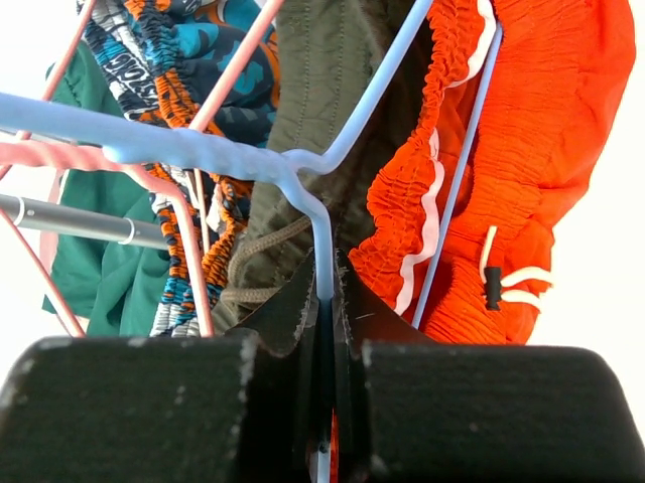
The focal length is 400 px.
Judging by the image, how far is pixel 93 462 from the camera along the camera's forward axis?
28mm

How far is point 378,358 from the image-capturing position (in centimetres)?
3.3

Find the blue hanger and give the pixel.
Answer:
(207, 151)

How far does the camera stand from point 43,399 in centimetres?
3.0

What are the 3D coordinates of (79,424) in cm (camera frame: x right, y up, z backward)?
(-1.9, -1.3, -2.9)

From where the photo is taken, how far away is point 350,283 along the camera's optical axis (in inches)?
4.04

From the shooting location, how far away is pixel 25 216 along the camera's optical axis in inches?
10.15

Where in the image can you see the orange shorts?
[524,151]

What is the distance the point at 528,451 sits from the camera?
28mm

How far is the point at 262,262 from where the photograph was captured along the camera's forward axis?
5.76 inches

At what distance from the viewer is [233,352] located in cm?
3.2

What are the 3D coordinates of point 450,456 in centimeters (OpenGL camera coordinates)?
(1.0, -1.5, -2.8)
